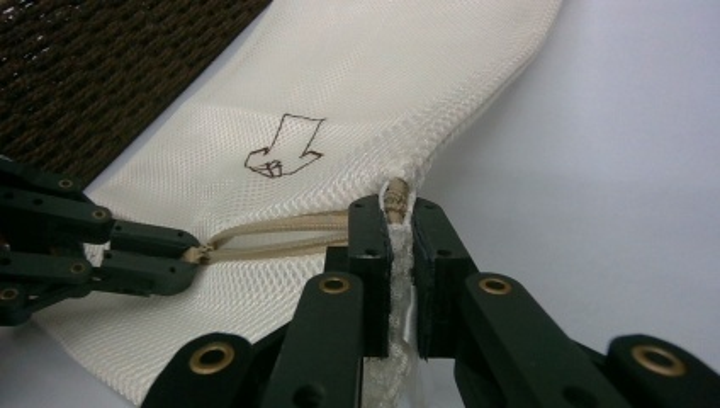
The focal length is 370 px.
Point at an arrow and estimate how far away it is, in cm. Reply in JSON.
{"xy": [284, 157], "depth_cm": 24.6}
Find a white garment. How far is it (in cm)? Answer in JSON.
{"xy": [359, 80], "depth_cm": 28.0}
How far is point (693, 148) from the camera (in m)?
0.17
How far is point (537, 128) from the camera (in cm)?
20.1
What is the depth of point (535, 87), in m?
0.22
